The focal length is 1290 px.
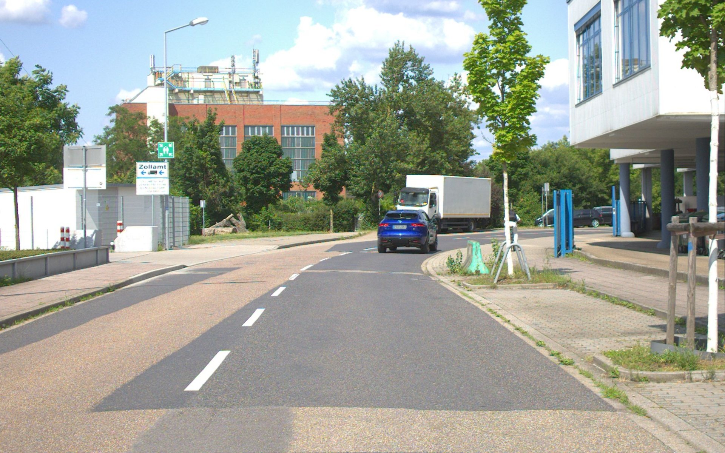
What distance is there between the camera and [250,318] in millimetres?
17603

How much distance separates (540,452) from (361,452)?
1107 mm

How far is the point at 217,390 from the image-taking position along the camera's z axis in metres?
10.5

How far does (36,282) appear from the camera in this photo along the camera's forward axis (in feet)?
84.3

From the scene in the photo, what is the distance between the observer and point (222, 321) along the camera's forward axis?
1722 centimetres

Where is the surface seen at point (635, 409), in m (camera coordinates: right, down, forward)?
(2.12, 1.44, 9.97)

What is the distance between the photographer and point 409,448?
7.95 m

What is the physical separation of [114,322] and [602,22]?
37037 mm

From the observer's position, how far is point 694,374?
11166 millimetres

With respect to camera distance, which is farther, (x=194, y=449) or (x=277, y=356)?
(x=277, y=356)

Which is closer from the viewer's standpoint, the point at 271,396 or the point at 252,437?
the point at 252,437

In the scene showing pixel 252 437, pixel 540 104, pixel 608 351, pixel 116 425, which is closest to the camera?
pixel 252 437

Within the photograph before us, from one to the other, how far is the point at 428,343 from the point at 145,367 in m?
3.65

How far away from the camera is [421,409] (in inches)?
376

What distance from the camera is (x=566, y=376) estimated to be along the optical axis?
39.0 ft

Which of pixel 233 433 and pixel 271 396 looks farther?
pixel 271 396

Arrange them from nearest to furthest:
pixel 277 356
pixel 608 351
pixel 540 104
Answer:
pixel 277 356, pixel 608 351, pixel 540 104

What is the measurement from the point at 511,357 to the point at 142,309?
7.97m

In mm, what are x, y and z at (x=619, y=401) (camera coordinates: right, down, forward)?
(2079, 1433, 10376)

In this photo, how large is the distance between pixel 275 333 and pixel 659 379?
5.53m

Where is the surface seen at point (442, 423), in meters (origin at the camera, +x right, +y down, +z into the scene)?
(0.57, 1.39, 8.95)

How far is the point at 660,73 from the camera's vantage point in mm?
40486

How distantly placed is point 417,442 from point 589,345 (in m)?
6.59
